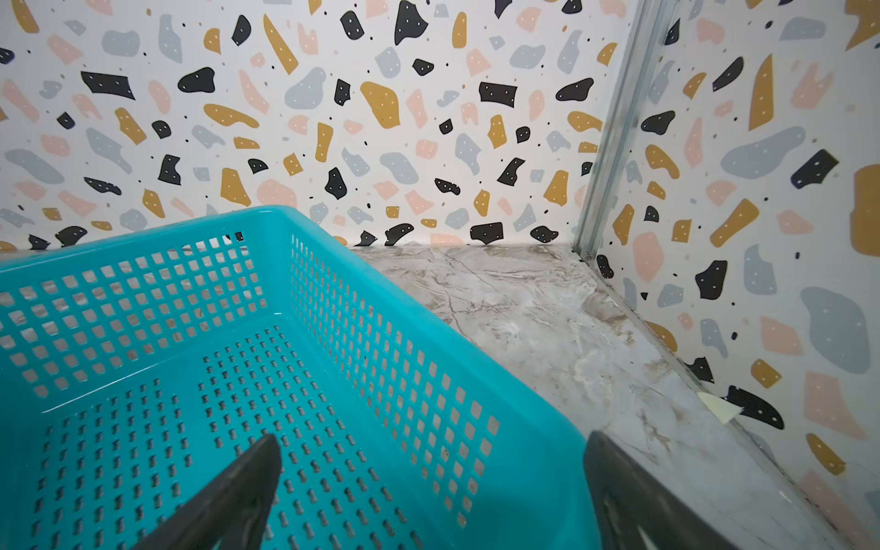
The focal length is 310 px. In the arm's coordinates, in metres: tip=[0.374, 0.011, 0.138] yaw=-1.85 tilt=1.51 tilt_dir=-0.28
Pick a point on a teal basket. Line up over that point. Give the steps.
Teal basket: at (200, 335)
Spot straight below the gripper: below the image
Gap right in the image ~ -0.216 m
Gap up in the image ~ 0.172 m
Image right, in the arm's axes = (cos(yaw), sin(yaw)) = (cos(-1.85), sin(-1.85)) = (-0.276, -0.961)
Image up, in the arm's axes = (-sin(yaw), cos(yaw)) = (0.961, -0.276)
Move = gap right * image right + gap up * image up = -0.216 * (-0.276, -0.961) + 0.172 * (0.961, -0.276) = (0.225, 0.160) m
Target = tip + move = (0.374, 0.011) + (0.225, 0.160) = (0.599, 0.171) m
Length of the move = sqrt(0.225**2 + 0.160**2) = 0.276 m
Lined up to begin with (within 0.02 m)? 0.276 >= 0.02, so no
